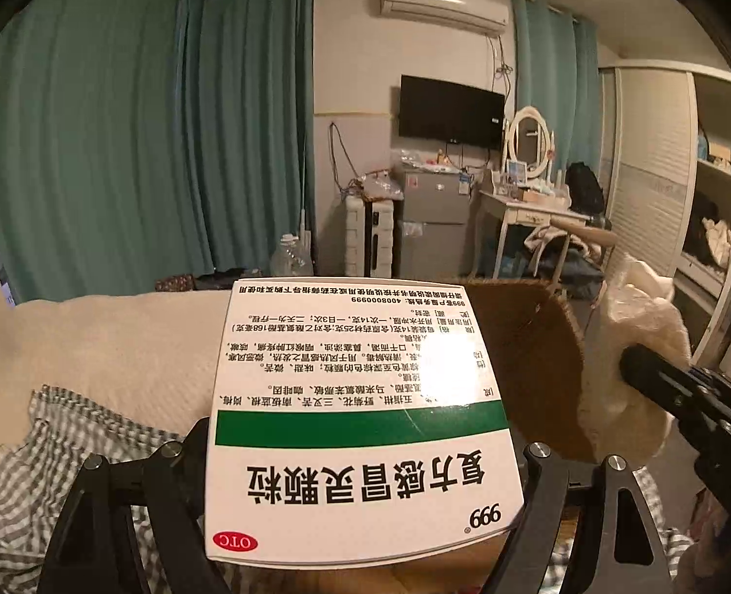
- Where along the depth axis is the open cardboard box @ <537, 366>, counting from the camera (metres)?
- 0.274 m
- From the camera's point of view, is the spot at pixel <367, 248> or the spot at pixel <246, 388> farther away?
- the spot at pixel <367, 248>
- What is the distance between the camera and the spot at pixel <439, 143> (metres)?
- 1.731 m
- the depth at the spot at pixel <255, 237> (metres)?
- 2.057 m
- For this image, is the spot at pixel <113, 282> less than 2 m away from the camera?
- yes
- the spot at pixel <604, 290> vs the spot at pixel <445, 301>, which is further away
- the spot at pixel <604, 290>
